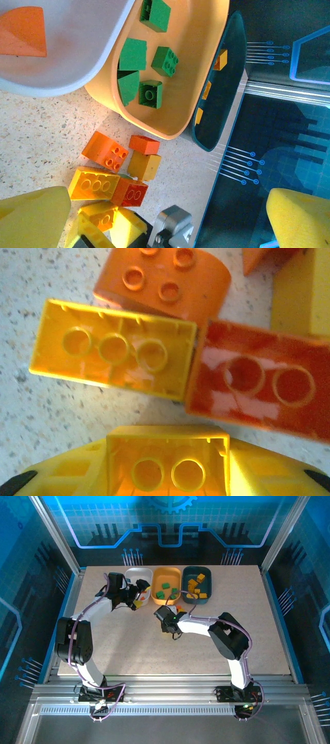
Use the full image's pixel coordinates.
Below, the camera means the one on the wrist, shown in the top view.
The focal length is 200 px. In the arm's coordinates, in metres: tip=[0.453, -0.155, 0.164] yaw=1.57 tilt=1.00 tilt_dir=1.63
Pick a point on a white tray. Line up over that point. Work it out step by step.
White tray: at (77, 77)
Going straight down, the gripper lands at: (20, 125)
Gap right in the picture ≈ 0.020 m
Gap up in the picture ≈ 0.043 m
Picture right, in the arm's axes = (cos(yaw), sin(yaw)) = (cos(1.57), sin(1.57)) = (0.001, 1.000)
Picture up, in the arm's axes = (-sin(yaw), cos(yaw)) = (-1.000, 0.001)
Move = gap right * picture right + gap up * picture up = 0.020 * (0.001, 1.000) + 0.043 * (-1.000, 0.001) = (-0.043, 0.020) m
Goal = tip + move = (0.453, -0.155) + (-0.043, 0.020) = (0.410, -0.135) m
Length of the move = sqrt((-0.043)^2 + 0.020^2) = 0.047 m
Lined up before moving (within 0.02 m)? 0.047 >= 0.02, so no
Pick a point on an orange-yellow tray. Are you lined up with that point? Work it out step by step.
Orange-yellow tray: at (191, 98)
Going straight down, the gripper lands at: (20, 125)
Gap right in the picture ≈ 0.193 m
Gap up in the picture ≈ -0.016 m, ignoring height (the point only appears above the landing spot because of the viewpoint)
Picture right, in the arm's axes = (cos(yaw), sin(yaw)) = (cos(1.57), sin(1.57)) = (0.001, 1.000)
Picture up, in the arm's axes = (-sin(yaw), cos(yaw)) = (-1.000, 0.001)
Move = gap right * picture right + gap up * picture up = 0.193 * (0.001, 1.000) + (-0.016) * (-1.000, 0.001) = (0.016, 0.193) m
Goal = tip + move = (0.453, -0.155) + (0.016, 0.193) = (0.469, 0.038) m
Length of the move = sqrt(0.016^2 + 0.193^2) = 0.194 m
Lined up (within 0.02 m)? 0.194 >= 0.02, so no
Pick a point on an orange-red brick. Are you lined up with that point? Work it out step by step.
Orange-red brick: at (23, 31)
Going straight down, the gripper lands at: (20, 125)
Gap right in the picture ≈ 0.007 m
Gap up in the picture ≈ 0.072 m
Picture right, in the arm's axes = (cos(yaw), sin(yaw)) = (cos(1.57), sin(1.57)) = (0.001, 1.000)
Picture up, in the arm's axes = (-sin(yaw), cos(yaw)) = (-1.000, 0.001)
Move = gap right * picture right + gap up * picture up = 0.007 * (0.001, 1.000) + 0.072 * (-1.000, 0.001) = (-0.072, 0.007) m
Goal = tip + move = (0.453, -0.155) + (-0.072, 0.007) = (0.381, -0.148) m
Length of the move = sqrt((-0.072)^2 + 0.007^2) = 0.072 m
Lined up (within 0.02 m)? 0.072 >= 0.02, so no
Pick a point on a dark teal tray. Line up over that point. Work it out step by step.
Dark teal tray: at (227, 67)
Going straight down, the gripper lands at: (20, 125)
Gap right in the picture ≈ 0.408 m
Gap up in the picture ≈ 0.000 m
Picture right, in the arm's axes = (cos(yaw), sin(yaw)) = (cos(1.57), sin(1.57)) = (0.001, 1.000)
Picture up, in the arm's axes = (-sin(yaw), cos(yaw)) = (-1.000, 0.001)
Move = gap right * picture right + gap up * picture up = 0.408 * (0.001, 1.000) + 0.000 * (-1.000, 0.001) = (0.000, 0.408) m
Goal = tip + move = (0.453, -0.155) + (0.000, 0.408) = (0.453, 0.253) m
Length of the move = sqrt(0.000^2 + 0.408^2) = 0.408 m
Lined up before moving (within 0.02 m)? 0.408 >= 0.02, so no
